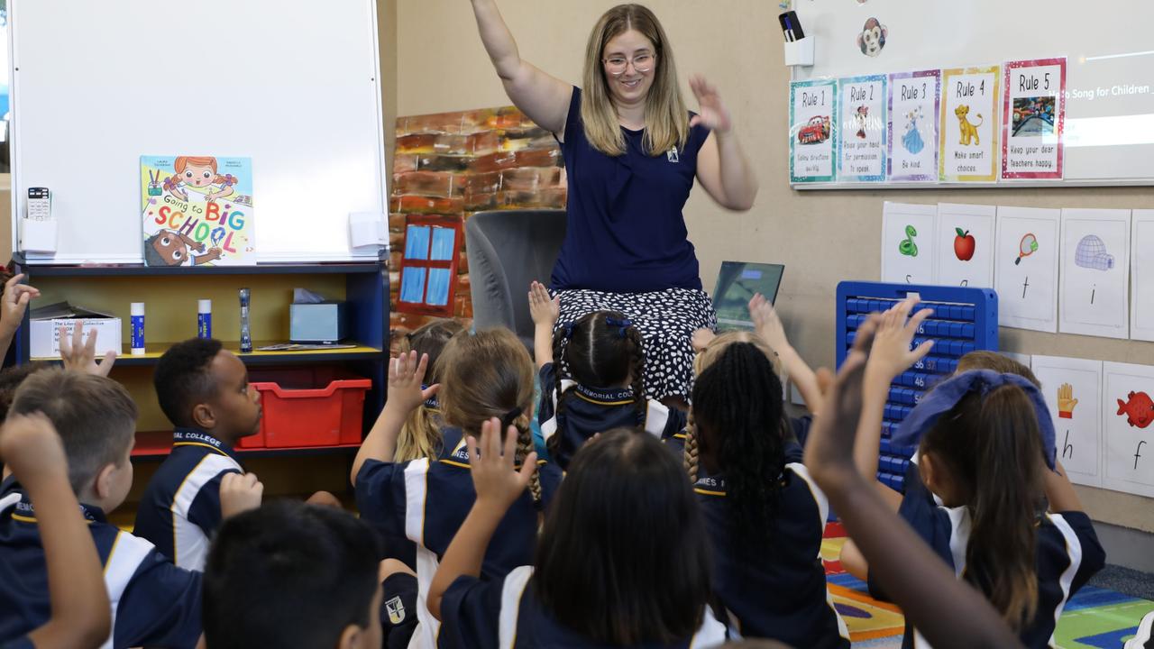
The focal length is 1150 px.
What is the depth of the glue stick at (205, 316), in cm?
336.9
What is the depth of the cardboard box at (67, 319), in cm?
318.4
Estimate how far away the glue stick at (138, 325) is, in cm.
327.0
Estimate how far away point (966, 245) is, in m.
3.189
